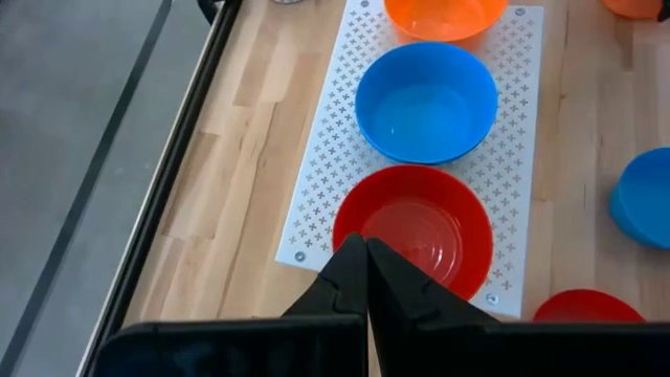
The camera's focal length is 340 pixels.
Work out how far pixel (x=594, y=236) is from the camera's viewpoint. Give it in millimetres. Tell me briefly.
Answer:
Roughly 402 mm.
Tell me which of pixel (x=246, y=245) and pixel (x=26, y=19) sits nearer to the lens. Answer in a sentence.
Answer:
Pixel (x=246, y=245) is the nearer one.
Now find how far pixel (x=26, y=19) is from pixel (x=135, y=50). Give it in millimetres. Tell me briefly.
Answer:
Roughly 865 mm.
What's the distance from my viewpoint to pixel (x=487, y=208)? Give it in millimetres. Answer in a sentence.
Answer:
The depth is 303 mm.
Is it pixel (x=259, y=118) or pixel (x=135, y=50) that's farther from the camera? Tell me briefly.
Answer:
Farther: pixel (x=135, y=50)
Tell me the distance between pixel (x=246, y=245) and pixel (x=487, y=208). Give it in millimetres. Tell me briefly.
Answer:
Straight line: 318 mm.
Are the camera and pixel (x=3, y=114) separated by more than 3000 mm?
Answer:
No.
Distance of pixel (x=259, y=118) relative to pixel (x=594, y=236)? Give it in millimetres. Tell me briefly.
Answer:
~481 mm
